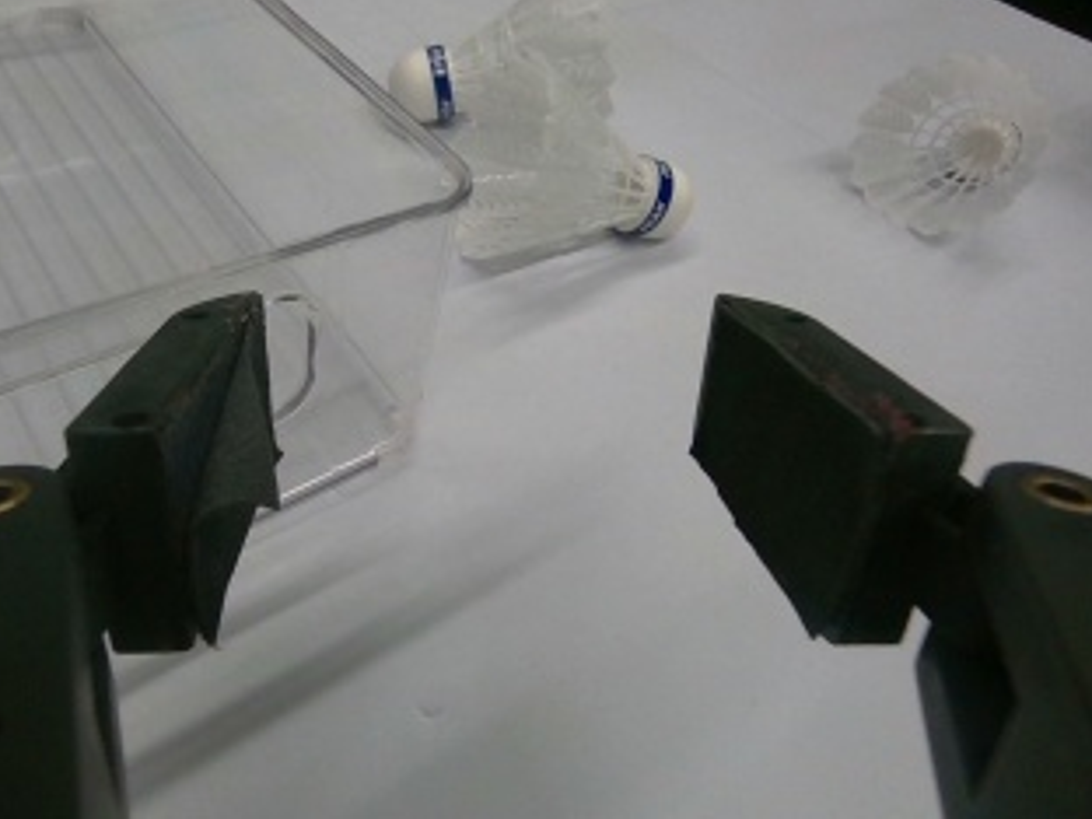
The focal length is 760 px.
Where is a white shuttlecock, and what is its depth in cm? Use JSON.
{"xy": [950, 141], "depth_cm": 31.8}
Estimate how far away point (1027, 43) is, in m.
0.442
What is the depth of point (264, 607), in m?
0.161
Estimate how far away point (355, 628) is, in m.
0.161
